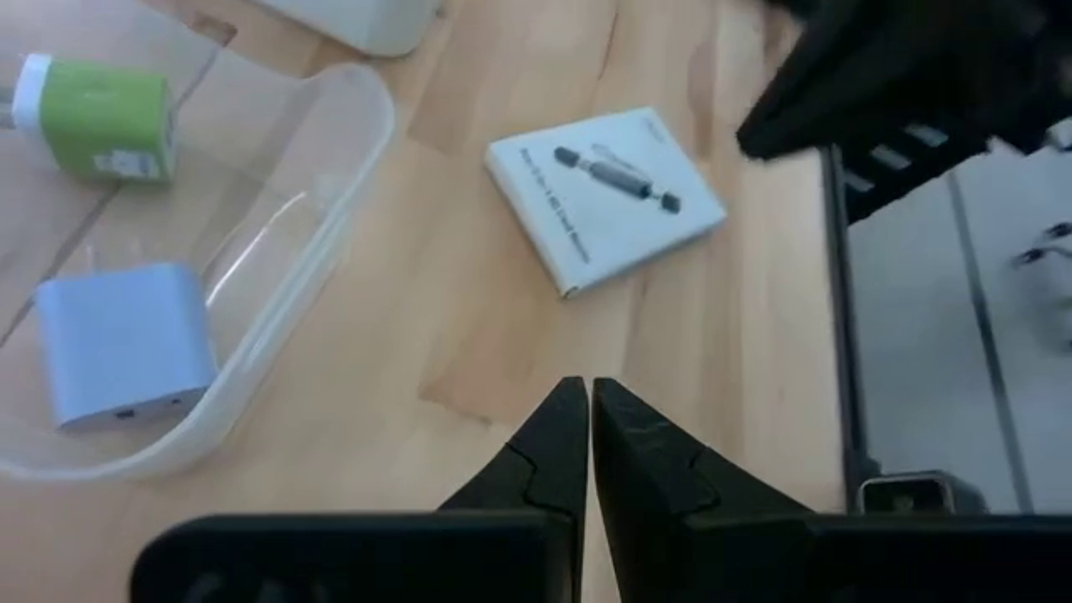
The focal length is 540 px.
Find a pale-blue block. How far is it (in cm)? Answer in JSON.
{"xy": [123, 342], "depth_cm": 16.1}
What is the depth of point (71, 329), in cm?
15.8
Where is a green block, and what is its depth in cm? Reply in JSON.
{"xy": [92, 123], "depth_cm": 17.8}
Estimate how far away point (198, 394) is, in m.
0.17
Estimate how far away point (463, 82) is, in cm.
29.4
